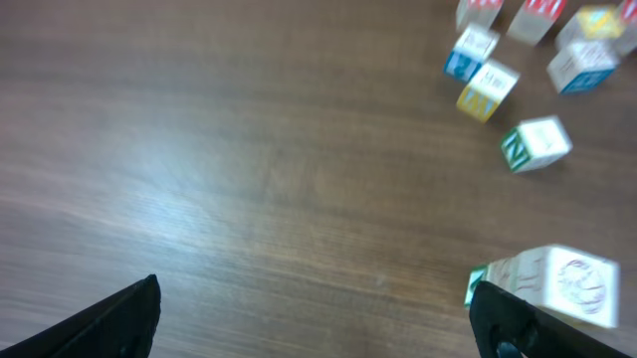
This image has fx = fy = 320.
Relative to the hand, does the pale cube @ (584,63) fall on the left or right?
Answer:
Right.
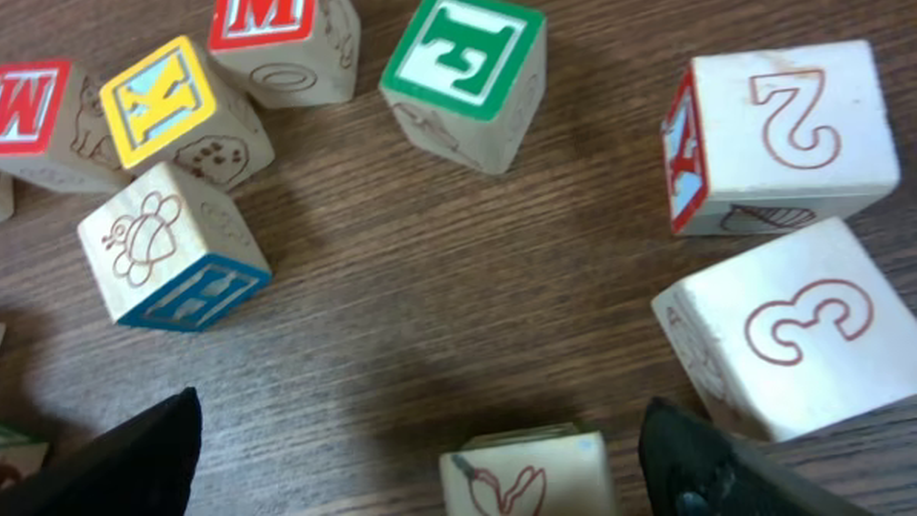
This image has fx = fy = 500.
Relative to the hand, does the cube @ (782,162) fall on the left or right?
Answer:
Right.
